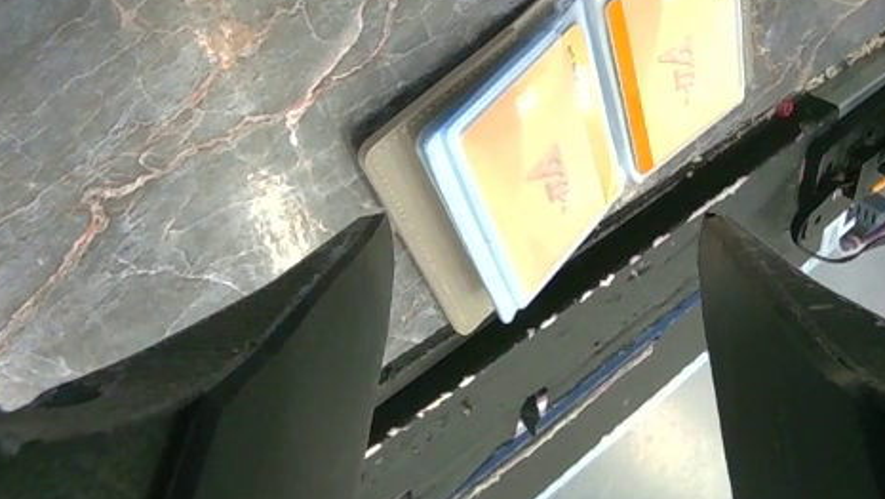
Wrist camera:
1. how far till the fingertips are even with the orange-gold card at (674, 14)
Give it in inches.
about 4.9 in
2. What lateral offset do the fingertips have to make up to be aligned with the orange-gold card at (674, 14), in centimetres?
right 4.2 cm
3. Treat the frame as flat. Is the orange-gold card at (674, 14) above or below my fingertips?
above
